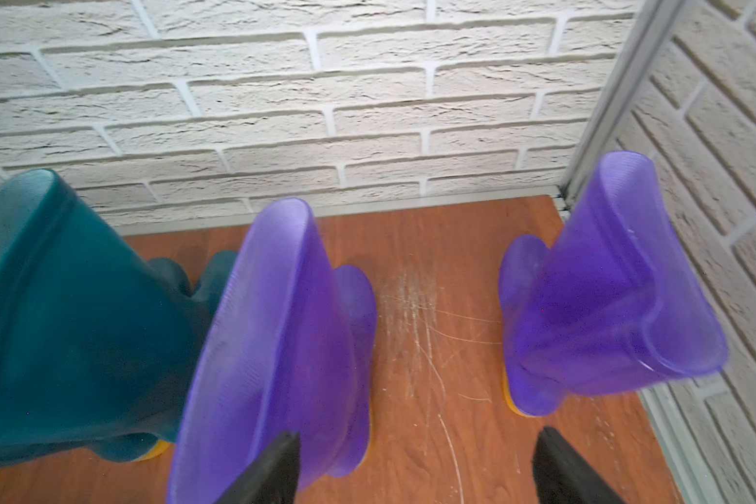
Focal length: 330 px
1. Question for the scene: gripper goes 290 millimeters ahead in its facing direction — is the outermost teal boot at (89, 325) still beyond it? Return a boolean.
False
2. what's the side-to-side gap from the fingers to the outermost teal boot at (89, 325)
Left 260 millimeters.
